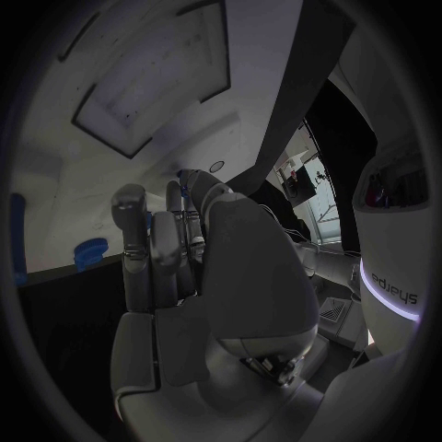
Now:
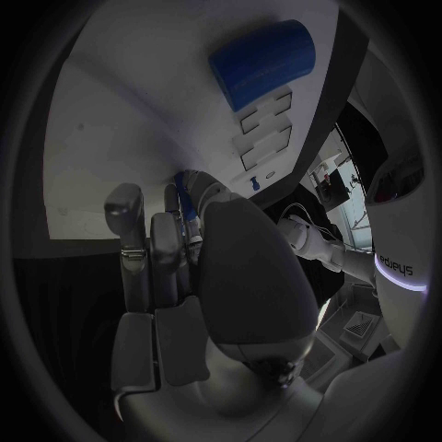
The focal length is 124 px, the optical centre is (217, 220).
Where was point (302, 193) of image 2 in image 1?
[269, 191]
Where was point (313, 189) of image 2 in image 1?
[279, 185]
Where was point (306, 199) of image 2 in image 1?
[272, 196]
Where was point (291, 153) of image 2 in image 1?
[250, 129]
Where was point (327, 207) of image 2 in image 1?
[294, 203]
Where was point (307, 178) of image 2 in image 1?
[273, 174]
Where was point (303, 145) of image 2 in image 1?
[271, 120]
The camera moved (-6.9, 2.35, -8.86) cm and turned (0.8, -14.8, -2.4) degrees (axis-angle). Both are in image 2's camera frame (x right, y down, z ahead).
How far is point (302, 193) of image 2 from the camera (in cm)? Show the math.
Same point in image 1: (269, 191)
Lens distortion: too large to triangulate
Depth ~ 124.7 cm
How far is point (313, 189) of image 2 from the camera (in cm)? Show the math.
Same point in image 1: (279, 185)
Lens distortion: too large to triangulate
Depth ~ 128.3 cm
